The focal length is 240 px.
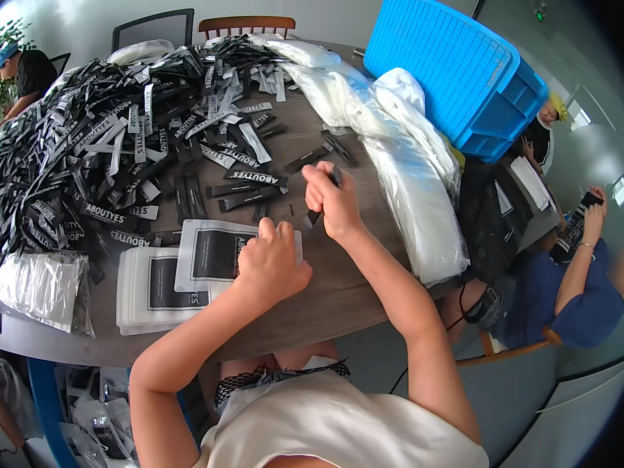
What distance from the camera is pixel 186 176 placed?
15.87 inches

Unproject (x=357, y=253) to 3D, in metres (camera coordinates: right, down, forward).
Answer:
(0.062, 0.026, 0.318)

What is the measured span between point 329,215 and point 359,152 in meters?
0.291

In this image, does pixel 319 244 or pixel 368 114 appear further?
pixel 368 114

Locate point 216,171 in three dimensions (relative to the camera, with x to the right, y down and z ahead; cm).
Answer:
(-18.3, -12.2, 42.6)

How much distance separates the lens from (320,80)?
0.574m

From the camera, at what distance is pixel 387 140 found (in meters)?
0.419

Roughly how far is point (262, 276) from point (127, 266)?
23.1cm

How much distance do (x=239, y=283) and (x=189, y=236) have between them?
14.3 cm

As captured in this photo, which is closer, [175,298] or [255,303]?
[255,303]

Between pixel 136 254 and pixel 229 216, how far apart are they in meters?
0.170

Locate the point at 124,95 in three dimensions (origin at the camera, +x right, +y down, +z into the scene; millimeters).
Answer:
(-446, -343, 374)

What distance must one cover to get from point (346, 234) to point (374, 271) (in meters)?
0.068

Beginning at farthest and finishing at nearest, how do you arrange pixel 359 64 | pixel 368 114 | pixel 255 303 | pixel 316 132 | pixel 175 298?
1. pixel 359 64
2. pixel 316 132
3. pixel 368 114
4. pixel 175 298
5. pixel 255 303

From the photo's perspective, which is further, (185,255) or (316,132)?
(316,132)

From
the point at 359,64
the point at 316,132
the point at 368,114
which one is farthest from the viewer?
the point at 359,64

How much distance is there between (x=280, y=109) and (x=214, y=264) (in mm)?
431

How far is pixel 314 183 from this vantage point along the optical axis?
0.969 feet

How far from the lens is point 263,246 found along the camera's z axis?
309 millimetres

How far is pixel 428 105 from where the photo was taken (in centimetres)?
59.7

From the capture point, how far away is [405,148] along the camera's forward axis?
42.6 cm

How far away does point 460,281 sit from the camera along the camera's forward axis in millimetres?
422

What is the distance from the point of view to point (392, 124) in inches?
17.54
